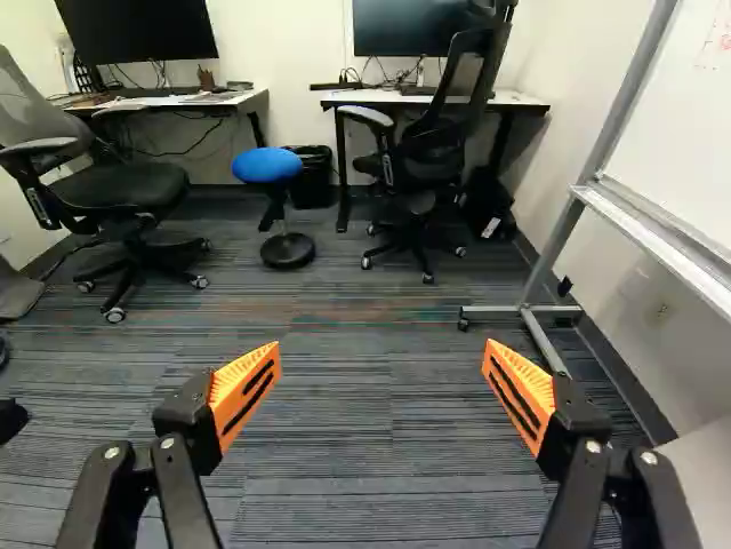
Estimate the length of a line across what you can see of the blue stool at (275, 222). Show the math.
Real size ≈ 61.2 cm
Opposite edges: (264, 147), (282, 268)
Apparent size = √((282 − 264)² + (268 − 147)²) = 122 px
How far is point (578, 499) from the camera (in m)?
0.08
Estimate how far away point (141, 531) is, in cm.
71.7
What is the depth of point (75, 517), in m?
0.08
